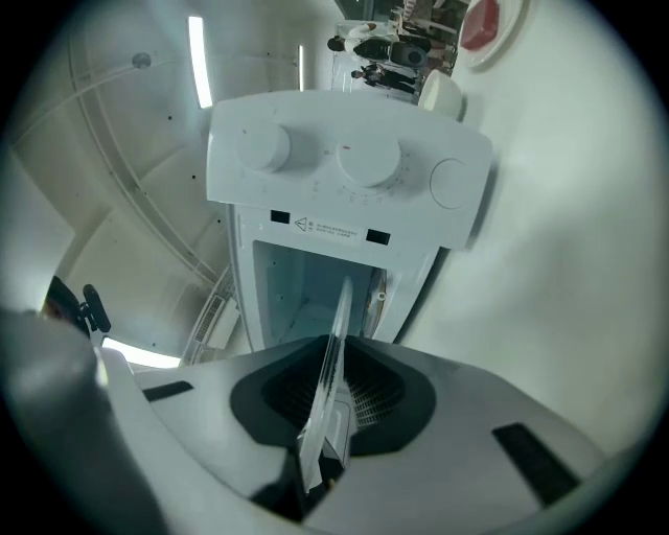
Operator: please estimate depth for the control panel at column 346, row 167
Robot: approx. 98 millimeters
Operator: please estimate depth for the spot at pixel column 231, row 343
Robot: approx. 2628 millimeters
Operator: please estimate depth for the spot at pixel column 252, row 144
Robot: approx. 90 millimeters
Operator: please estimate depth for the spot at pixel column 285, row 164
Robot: approx. 105 millimeters
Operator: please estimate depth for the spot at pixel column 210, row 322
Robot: approx. 2228 millimeters
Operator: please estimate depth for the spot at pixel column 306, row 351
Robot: approx. 86 millimeters
